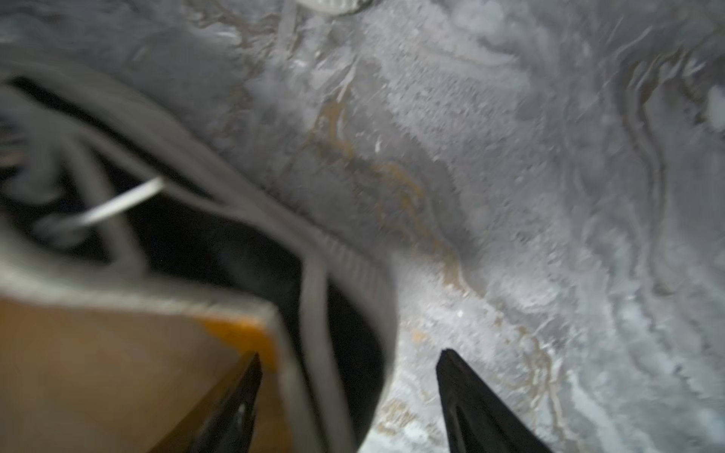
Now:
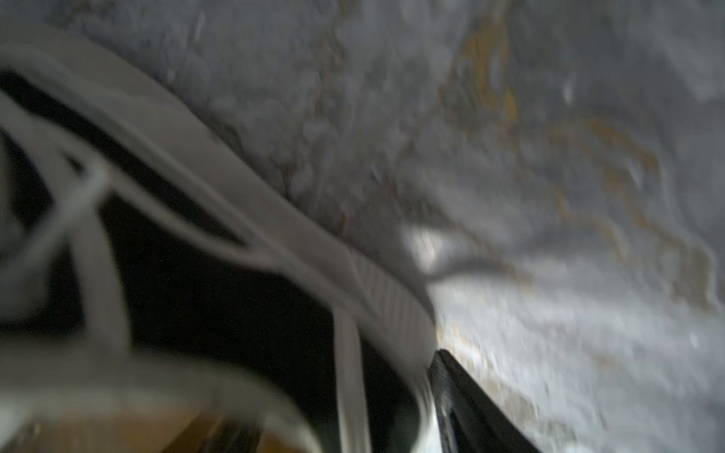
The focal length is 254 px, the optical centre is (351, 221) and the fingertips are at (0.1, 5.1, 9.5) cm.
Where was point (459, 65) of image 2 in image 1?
[320, 120]
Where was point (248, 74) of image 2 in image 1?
[175, 94]
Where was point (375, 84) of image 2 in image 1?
[269, 122]
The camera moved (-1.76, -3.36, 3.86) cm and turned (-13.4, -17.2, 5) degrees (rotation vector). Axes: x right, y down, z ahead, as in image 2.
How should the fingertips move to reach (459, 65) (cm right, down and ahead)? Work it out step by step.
Same point in image 1: (320, 120)
Lens distortion: small
With the camera's turn undone = (320, 120) rotated by (13.4, 17.2, -5) degrees = (385, 42)
Disparity in x = 385 - 459 = -74 px
Pixels from centre = 385 - 351 = 34 px
Depth = (focal length × move right - pixels from centre × move ahead) / disparity = (254 × (-1.76) - 34 × 3.86) / (-74) = (-447.04 - 131.24) / (-74) = -578.28 / (-74) = 7.8 cm
Right of the camera ≈ 3.3 cm
Down from the camera ≈ -4.5 cm
From the fingertips = (right, down, depth) - fingertips = (3.3, -4.5, 7.8) - (0.1, 5.1, 9.5) = (3.2, -9.6, -1.7) cm
Would the fingertips close on that exact spot? no
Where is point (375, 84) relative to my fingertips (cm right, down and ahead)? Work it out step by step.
Same point in image 1: (269, 122)
Lens distortion: small
With the camera's turn undone = (269, 122) rotated by (13.4, 17.2, -5) degrees = (332, 59)
Disparity in x = 332 - 375 = -43 px
Pixels from centre = 332 - 351 = -19 px
Depth = (focal length × move right - pixels from centre × move ahead) / disparity = (254 × (-1.76) - (-19) × 3.86) / (-43) = (-447.04 - (-73.34)) / (-43) = -373.7 / (-43) = 8.7 cm
Right of the camera ≈ 0.8 cm
Down from the camera ≈ -4.4 cm
From the fingertips = (right, down, depth) - fingertips = (0.8, -4.4, 8.7) - (0.1, 5.1, 9.5) = (0.7, -9.5, -0.8) cm
Would the fingertips close on that exact spot? no
